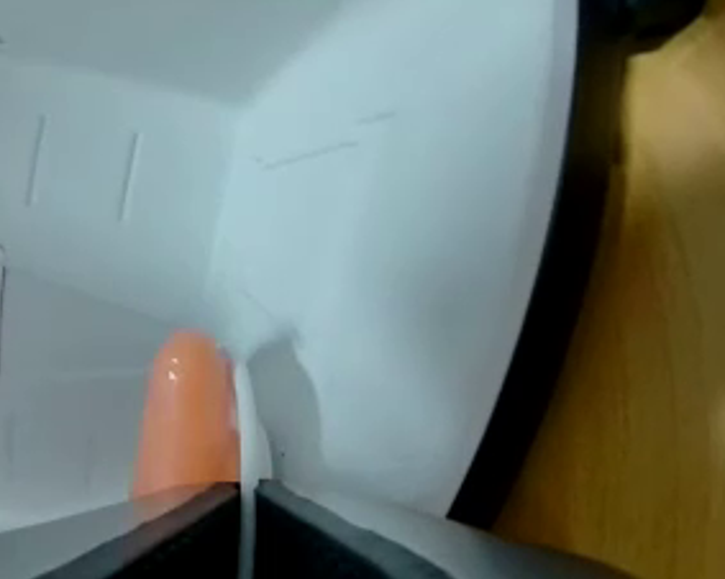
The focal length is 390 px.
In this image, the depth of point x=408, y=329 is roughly 91 mm.
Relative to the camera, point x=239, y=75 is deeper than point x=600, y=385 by 84 mm.
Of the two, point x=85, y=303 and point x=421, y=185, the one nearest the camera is point x=421, y=185.
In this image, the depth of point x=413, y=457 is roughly 84 mm.
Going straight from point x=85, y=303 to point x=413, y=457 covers 224 mm.
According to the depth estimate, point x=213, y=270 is 236 mm from the camera.
